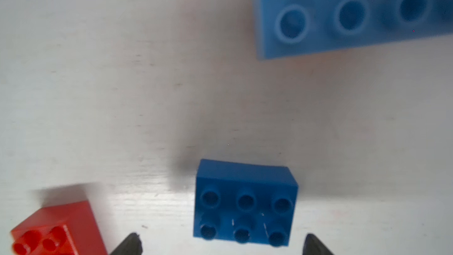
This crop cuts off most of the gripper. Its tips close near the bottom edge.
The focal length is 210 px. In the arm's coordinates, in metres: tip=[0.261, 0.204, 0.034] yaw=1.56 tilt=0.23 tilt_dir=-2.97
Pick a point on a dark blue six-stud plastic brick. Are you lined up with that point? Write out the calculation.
Dark blue six-stud plastic brick: at (243, 202)
Where the gripper would land: (219, 234)
Error right in the image ≈ 0.012 m
Error up in the image ≈ 0.015 m
Image right, in the arm's axes = (cos(yaw), sin(yaw)) = (cos(1.56), sin(1.56)) = (0.011, 1.000)
Image up, in the arm's axes = (-sin(yaw), cos(yaw)) = (-1.000, 0.011)
Move = error right * image right + error up * image up = 0.012 * (0.011, 1.000) + 0.015 * (-1.000, 0.011) = (-0.015, 0.012) m
New position = tip + move = (0.261, 0.204) + (-0.015, 0.012) = (0.246, 0.216) m
Length of the move = sqrt((-0.015)^2 + 0.012^2) = 0.019 m
Lined up (within 0.02 m)? 0.019 < 0.02, so yes
